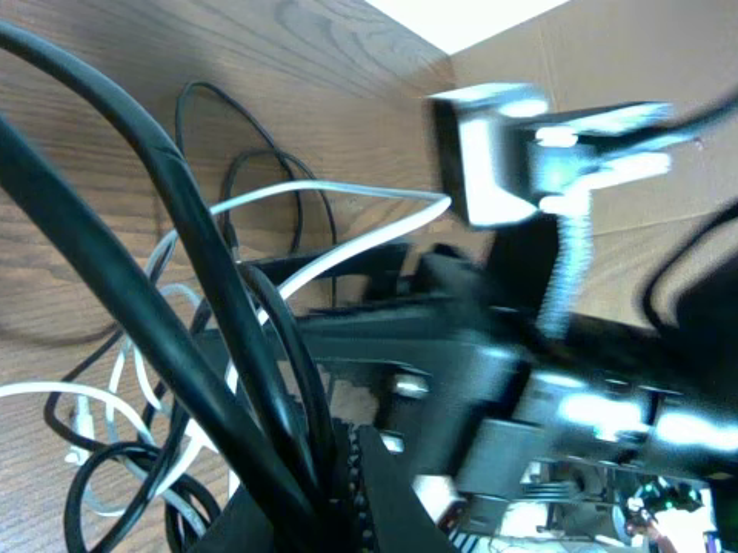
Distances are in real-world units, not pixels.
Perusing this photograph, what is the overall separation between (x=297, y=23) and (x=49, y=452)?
50.0 cm

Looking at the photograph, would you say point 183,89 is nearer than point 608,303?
Yes

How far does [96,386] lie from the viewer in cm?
30.4

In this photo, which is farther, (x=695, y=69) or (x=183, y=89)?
(x=695, y=69)

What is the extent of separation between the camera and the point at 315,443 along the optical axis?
0.09 metres

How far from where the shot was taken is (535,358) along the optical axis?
145 mm

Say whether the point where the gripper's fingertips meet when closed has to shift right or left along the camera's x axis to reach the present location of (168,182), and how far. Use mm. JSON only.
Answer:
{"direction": "left", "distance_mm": 19}

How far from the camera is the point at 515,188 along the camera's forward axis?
150mm

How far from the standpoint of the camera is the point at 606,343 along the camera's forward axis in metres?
0.18

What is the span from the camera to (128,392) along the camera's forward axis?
0.32 m

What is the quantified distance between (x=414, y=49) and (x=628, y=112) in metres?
0.80

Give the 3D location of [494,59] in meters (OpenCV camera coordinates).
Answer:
(0.234, -0.410, 0.961)

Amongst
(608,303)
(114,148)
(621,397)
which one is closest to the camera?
(621,397)

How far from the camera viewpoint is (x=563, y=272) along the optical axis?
152 mm

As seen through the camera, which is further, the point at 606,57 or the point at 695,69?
the point at 606,57

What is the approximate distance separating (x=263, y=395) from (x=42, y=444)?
0.28 m

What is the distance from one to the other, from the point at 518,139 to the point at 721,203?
856 mm

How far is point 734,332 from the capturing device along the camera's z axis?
0.16m

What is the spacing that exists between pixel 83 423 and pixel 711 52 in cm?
96.1

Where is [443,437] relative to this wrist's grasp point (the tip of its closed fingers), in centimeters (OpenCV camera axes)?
(3.0, 1.3, 5.2)

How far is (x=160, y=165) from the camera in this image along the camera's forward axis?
0.07 meters

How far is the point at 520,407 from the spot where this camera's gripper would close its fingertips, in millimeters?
70

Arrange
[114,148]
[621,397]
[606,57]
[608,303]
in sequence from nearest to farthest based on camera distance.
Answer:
1. [621,397]
2. [114,148]
3. [606,57]
4. [608,303]

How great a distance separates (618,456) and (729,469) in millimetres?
47

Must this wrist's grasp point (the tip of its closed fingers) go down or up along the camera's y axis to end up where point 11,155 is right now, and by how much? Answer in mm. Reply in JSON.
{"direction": "up", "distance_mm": 48}

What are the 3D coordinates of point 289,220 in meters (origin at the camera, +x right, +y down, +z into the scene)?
(-0.080, -0.056, 0.498)

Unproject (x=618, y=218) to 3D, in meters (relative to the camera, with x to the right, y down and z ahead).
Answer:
(0.432, -0.100, 0.905)
